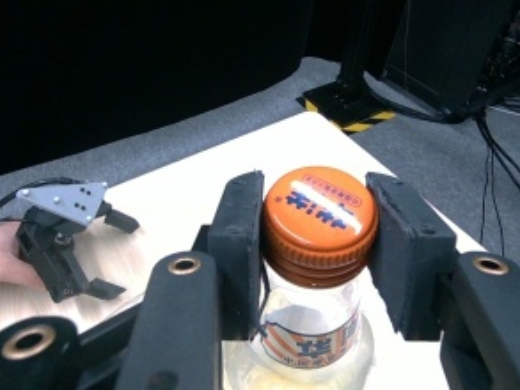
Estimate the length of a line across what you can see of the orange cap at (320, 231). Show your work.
Real size ≈ 3.0 cm
Endpoints: (320, 167), (320, 286)
Size in pixels = 286 - 167 = 119 px
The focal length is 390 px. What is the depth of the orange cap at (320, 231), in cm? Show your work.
Distance from the camera = focal length * real size / size in pixels = 390 * 3.0 / 119 = 9.8 cm
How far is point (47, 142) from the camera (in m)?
1.206
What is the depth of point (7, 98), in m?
1.069
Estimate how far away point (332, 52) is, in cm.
181.7
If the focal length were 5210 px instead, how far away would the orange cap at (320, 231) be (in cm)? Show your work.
Distance from the camera = focal length * real size / size in pixels = 5210 * 3.0 / 119 = 131.3 cm
